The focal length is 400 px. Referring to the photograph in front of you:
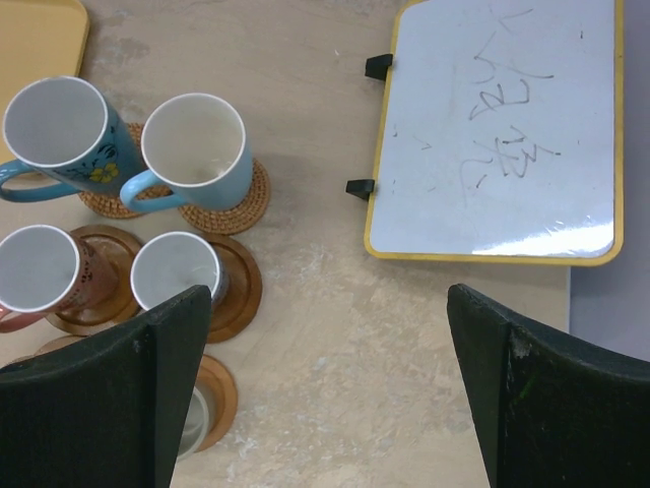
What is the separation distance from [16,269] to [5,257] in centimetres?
1.3

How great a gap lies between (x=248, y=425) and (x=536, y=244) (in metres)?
0.302

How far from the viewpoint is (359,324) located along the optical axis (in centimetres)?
40.2

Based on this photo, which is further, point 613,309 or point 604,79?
point 613,309

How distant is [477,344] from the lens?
0.119m

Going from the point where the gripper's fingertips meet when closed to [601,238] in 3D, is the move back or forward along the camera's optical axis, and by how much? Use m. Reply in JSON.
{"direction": "forward", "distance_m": 0.144}

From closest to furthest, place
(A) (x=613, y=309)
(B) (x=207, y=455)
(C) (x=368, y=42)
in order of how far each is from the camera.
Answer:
(B) (x=207, y=455), (A) (x=613, y=309), (C) (x=368, y=42)

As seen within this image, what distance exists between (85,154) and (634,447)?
1.181 ft

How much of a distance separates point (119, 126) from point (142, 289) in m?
0.141

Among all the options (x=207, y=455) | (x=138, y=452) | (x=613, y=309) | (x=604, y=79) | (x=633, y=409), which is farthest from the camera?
(x=613, y=309)

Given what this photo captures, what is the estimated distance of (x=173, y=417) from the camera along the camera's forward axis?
4.52 inches

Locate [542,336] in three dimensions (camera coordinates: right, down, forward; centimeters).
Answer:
(5.0, 2.0, 9.3)

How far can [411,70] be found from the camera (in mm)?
421

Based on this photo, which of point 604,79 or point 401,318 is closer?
point 604,79

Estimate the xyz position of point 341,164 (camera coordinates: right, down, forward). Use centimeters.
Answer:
(1.1, -9.3, 43.9)

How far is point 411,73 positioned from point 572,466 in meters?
0.415

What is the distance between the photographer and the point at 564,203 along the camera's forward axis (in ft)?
1.027

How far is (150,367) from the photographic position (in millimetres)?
101

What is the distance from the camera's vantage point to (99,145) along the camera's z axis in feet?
1.024

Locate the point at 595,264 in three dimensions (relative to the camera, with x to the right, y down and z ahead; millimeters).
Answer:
(195, 11, 291)

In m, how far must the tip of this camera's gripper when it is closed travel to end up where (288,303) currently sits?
0.260

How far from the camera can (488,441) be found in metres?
0.113

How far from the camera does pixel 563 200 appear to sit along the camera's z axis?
0.314 metres

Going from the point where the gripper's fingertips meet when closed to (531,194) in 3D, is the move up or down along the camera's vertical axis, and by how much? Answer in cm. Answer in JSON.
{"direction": "up", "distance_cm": 6.1}

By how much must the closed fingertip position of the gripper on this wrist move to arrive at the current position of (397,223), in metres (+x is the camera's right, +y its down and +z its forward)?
(0.064, -0.041, 0.234)

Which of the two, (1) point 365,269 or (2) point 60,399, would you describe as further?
(1) point 365,269

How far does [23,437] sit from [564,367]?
93mm
